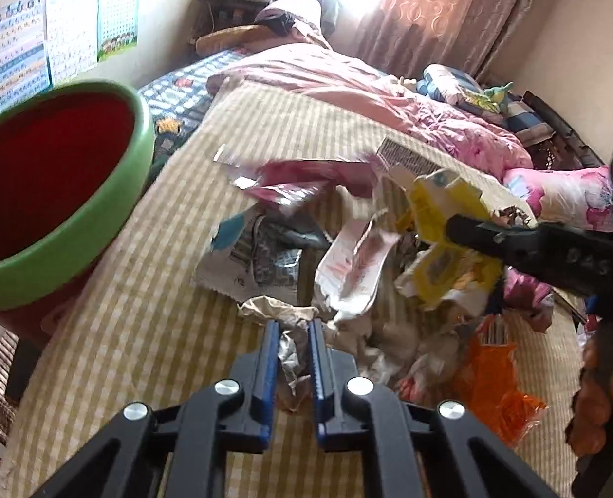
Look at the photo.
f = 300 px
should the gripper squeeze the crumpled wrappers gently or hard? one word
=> Gently
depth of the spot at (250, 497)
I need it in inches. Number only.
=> 4.5
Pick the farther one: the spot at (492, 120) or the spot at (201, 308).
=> spot at (492, 120)
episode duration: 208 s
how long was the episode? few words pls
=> 208 seconds
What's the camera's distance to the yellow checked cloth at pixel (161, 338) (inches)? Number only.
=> 6.1
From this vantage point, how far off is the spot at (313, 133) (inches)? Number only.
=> 13.4
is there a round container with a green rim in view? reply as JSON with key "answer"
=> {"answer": "yes"}
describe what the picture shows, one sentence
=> A black gripper reaches over a pile of crumpled wrappers on a beige checked cloth, with a green-rimmed, red-lined container on the left and pink floral bedding behind.
